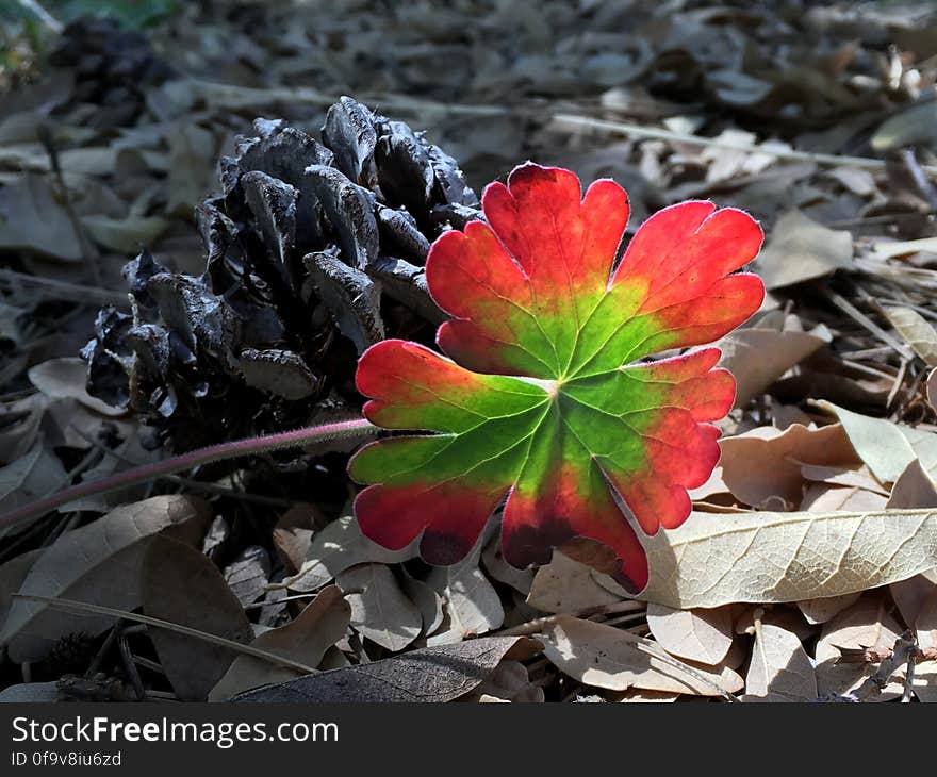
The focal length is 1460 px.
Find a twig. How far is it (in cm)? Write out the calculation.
Location: (169, 628)
Edges: (12, 594), (314, 668)
Span in pixels = √((314 − 12)² + (668 − 594)²) = 311 px
Actual span ≈ 4.3 cm
Distance from the camera = focal length × actual span / span in pixels = 1460 × 4.3 / 311 = 20.2 cm
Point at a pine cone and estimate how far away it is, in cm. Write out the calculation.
Location: (284, 282)
Edges: (137, 410), (431, 145)
Span in pixels = √((431 − 137)² + (410 − 145)²) = 396 px
Actual span ≈ 5.8 cm
Distance from the camera = focal length × actual span / span in pixels = 1460 × 5.8 / 396 = 21.4 cm
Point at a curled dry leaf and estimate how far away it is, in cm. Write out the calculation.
Location: (404, 675)
Edges: (235, 700), (538, 651)
Span in pixels = √((538 − 235)² + (700 − 651)²) = 307 px
Actual span ≈ 4.1 cm
Distance from the camera = focal length × actual span / span in pixels = 1460 × 4.1 / 307 = 19.5 cm
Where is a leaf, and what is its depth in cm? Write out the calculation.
Location: (557, 375)
Edges: (400, 547), (707, 202)
Span in pixels = √((707 − 400)² + (547 − 202)²) = 462 px
Actual span ≈ 5.9 cm
Distance from the camera = focal length × actual span / span in pixels = 1460 × 5.9 / 462 = 18.6 cm
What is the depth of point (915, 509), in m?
0.205
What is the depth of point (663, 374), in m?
0.185
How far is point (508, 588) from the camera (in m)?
0.214
